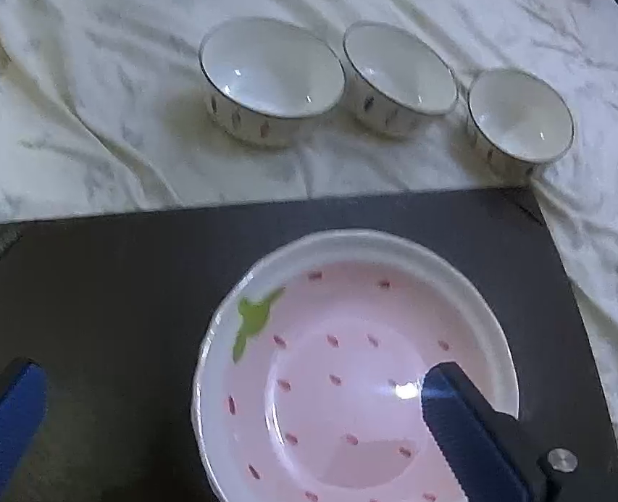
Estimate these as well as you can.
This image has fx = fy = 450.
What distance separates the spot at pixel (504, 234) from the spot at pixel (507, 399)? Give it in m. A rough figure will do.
0.17 meters
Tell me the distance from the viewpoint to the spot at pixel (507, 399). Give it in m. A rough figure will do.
0.26 meters
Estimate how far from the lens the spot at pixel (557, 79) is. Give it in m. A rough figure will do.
0.52 meters
